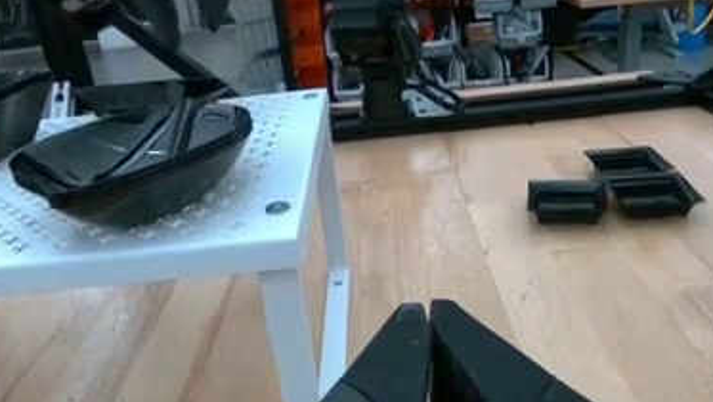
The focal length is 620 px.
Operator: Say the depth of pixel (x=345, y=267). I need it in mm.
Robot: about 451 mm
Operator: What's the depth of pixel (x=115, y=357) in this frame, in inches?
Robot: about 15.4 in
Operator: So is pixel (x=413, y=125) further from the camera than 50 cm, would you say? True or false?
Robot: true
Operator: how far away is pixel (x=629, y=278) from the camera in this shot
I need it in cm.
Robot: about 40.8 cm
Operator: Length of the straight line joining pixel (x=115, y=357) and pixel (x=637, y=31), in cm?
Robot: about 267.8 cm
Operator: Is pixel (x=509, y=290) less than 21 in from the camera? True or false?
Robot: true
